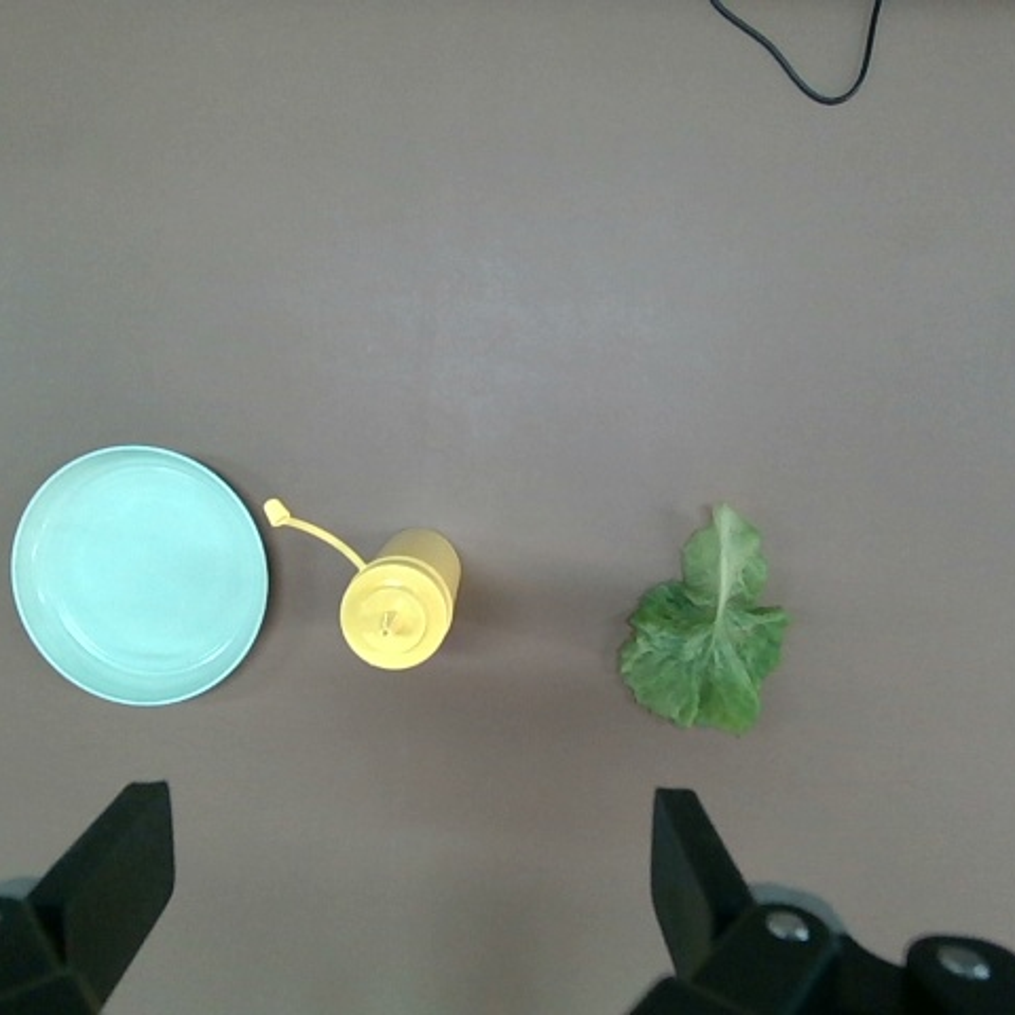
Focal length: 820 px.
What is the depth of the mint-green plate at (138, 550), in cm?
62.9
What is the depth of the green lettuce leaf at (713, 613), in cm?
62.0
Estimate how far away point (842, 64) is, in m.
0.574
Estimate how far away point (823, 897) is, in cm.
63.6
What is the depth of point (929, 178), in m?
0.578
